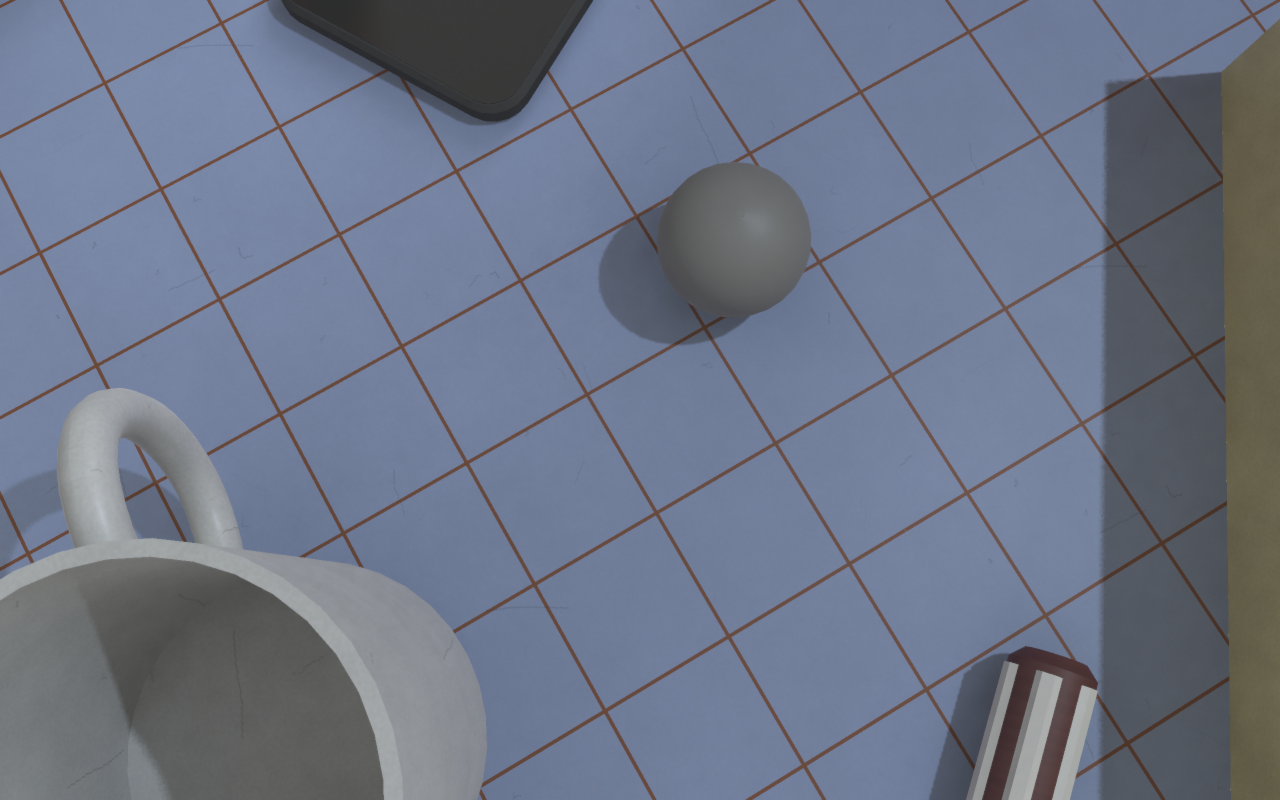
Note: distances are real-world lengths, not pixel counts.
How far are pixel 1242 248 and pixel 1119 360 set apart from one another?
41 mm

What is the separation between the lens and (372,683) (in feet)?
0.567

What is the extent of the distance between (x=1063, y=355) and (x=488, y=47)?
6.73 inches

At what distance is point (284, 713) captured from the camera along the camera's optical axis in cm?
25.9

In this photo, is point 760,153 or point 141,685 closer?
point 141,685

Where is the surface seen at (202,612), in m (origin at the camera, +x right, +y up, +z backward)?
(-0.107, -0.052, -0.264)

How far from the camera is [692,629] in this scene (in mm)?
267

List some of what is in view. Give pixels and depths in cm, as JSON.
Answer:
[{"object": "mug", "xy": [216, 653], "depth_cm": 26.2}]

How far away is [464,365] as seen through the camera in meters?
0.279

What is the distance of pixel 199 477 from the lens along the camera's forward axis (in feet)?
0.795

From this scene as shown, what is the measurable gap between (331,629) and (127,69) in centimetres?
19.6

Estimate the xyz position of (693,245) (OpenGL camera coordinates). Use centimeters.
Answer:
(1.2, 3.6, -25.0)

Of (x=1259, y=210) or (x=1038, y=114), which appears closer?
(x=1259, y=210)

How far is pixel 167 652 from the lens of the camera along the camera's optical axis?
262 millimetres

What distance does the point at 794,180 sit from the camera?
0.947ft

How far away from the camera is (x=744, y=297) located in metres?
0.254

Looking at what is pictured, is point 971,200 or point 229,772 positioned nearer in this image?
point 229,772

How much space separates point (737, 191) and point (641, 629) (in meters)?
0.109
